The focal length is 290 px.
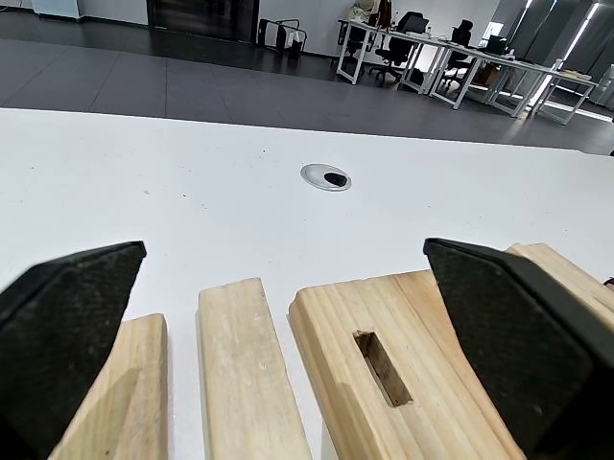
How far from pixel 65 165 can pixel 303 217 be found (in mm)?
223

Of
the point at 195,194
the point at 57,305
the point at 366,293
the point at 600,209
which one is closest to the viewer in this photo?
the point at 57,305

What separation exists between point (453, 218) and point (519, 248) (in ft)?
0.304

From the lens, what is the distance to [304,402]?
143 millimetres

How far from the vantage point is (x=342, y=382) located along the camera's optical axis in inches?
5.08

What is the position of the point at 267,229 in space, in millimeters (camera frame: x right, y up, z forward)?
(-32, 10, 250)

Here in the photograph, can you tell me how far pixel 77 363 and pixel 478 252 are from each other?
98mm

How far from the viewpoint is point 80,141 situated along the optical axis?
302 millimetres

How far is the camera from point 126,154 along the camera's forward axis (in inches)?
11.77

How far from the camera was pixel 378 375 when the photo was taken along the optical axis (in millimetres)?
154

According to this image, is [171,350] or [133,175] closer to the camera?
[171,350]

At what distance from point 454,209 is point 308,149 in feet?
0.661

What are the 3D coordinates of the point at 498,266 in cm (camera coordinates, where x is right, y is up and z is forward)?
(4.4, -0.6, 6.5)

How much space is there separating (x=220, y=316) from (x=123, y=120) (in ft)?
1.085

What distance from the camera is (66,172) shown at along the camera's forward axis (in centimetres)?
25.7

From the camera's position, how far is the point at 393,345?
0.149m

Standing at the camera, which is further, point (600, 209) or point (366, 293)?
point (600, 209)

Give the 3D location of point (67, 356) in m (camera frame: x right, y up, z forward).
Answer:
(-0.051, -0.025, 0.063)

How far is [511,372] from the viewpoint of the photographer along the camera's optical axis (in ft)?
0.200

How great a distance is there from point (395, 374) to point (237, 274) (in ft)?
0.389

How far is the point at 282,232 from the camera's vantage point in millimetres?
250

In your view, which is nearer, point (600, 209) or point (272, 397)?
point (272, 397)

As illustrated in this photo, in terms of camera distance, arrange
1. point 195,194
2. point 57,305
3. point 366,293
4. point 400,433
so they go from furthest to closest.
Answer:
1. point 195,194
2. point 366,293
3. point 400,433
4. point 57,305
